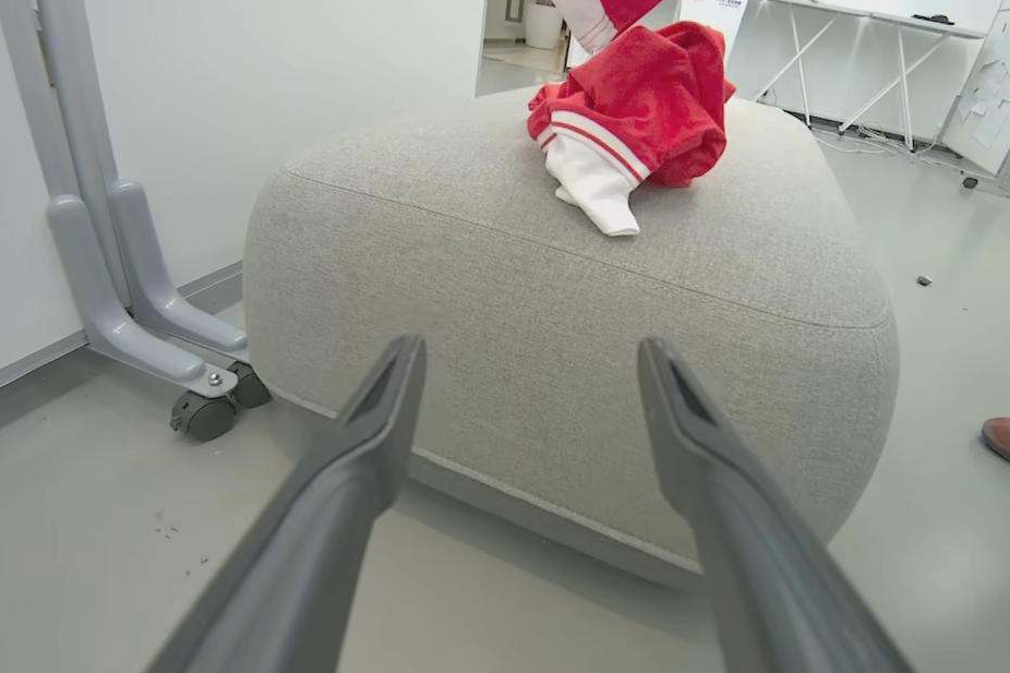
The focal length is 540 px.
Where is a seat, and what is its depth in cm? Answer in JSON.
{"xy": [580, 309], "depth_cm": 36.8}
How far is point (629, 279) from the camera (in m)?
0.36
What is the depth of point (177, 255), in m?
0.70
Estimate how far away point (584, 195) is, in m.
0.38
